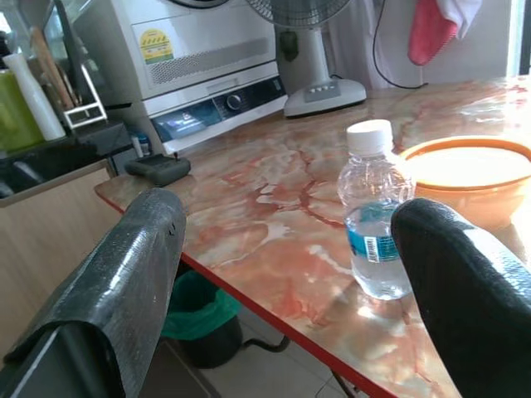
[request] Edge to edge, how wide is the white cap? Use centimeters. Digits only.
[reply] 2.8
[request] How far away from the viewer does the white cap sit? Use centimeters. Digits only.
[reply] 21.8
